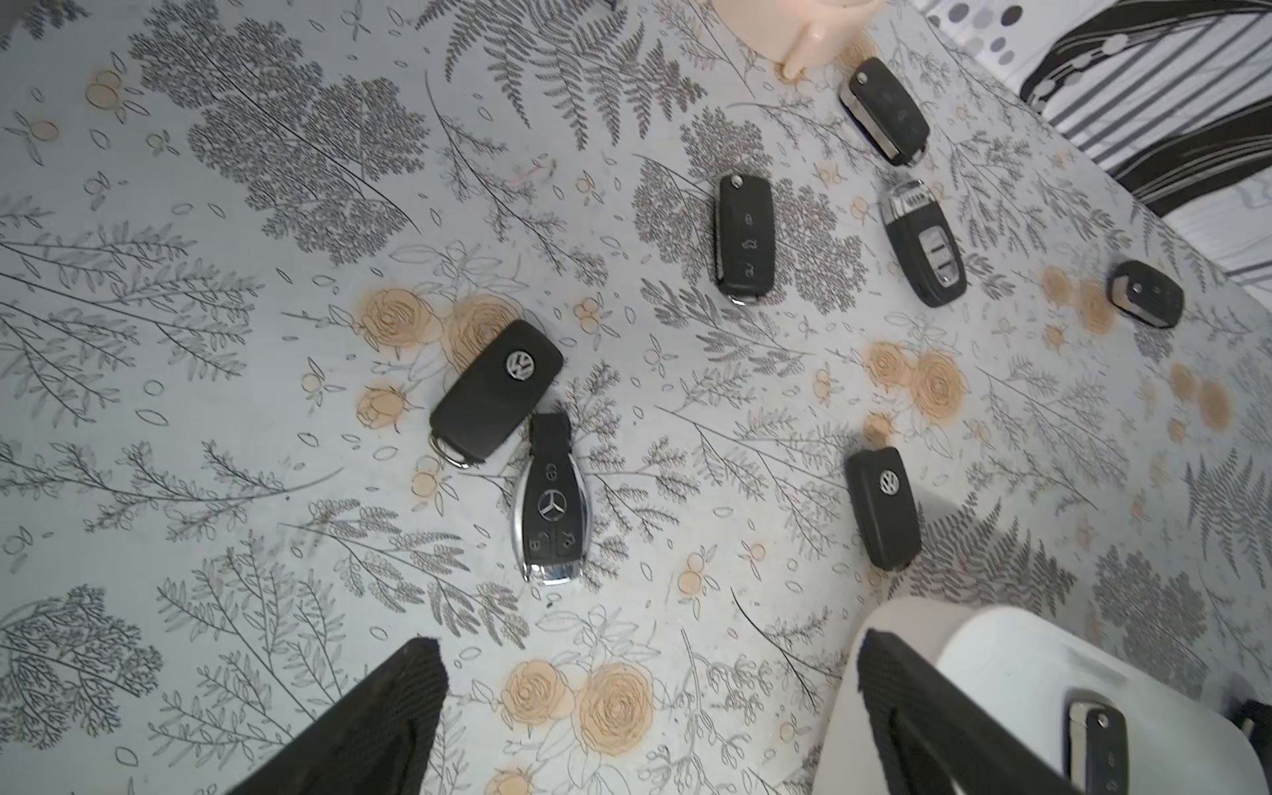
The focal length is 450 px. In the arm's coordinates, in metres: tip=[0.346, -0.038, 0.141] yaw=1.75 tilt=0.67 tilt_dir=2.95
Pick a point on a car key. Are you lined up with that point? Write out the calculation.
Car key: pixel (550, 503)
Going straight down, the gripper lands at: (572, 555)
Error right in the image ≈ -0.011 m
Error up in the image ≈ 0.022 m
Image right, in the arm's axes = (cos(yaw), sin(yaw)) = (cos(1.75), sin(1.75)) = (-0.178, 0.984)
Image up, in the arm's axes = (-sin(yaw), cos(yaw)) = (-0.984, -0.178)
Move = error right × image right + error up × image up = -0.011 × (-0.178, 0.984) + 0.022 × (-0.984, -0.178) = (-0.020, -0.015) m
Goal = tip + move = (0.346, -0.038) + (-0.020, -0.015) = (0.326, -0.053) m
Length of the move = √((-0.020)² + (-0.015)²) = 0.025 m
Lined up (within 0.02 m)? 0.025 ≥ 0.02, so no
